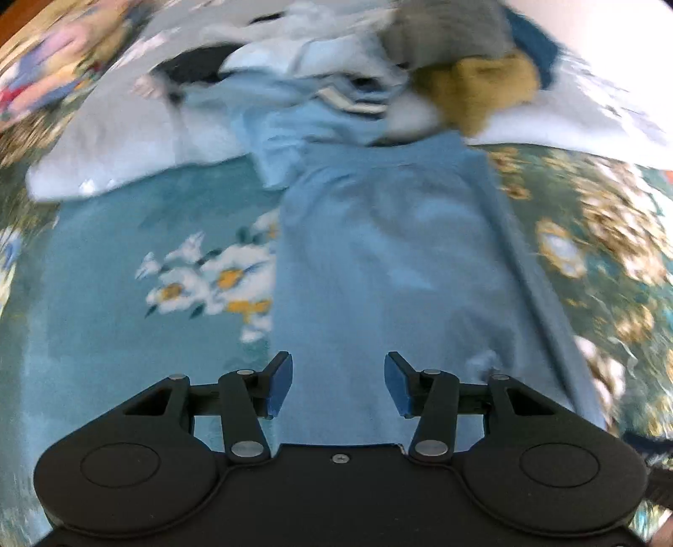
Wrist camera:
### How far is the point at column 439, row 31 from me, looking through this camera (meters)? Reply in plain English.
The point at column 439, row 31 is at a depth of 0.276 meters.

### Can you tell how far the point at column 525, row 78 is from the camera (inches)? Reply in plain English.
The point at column 525, row 78 sits 12.5 inches from the camera.

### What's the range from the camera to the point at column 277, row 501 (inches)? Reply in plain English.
Looking through the camera, the point at column 277, row 501 is about 1.8 inches away.

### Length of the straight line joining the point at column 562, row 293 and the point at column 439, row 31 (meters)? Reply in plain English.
The 3D distance between the point at column 562, row 293 and the point at column 439, row 31 comes to 0.346 meters.

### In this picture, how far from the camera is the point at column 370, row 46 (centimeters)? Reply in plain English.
The distance between the lens and the point at column 370, row 46 is 30.1 centimeters.

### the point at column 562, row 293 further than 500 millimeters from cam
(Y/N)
N.

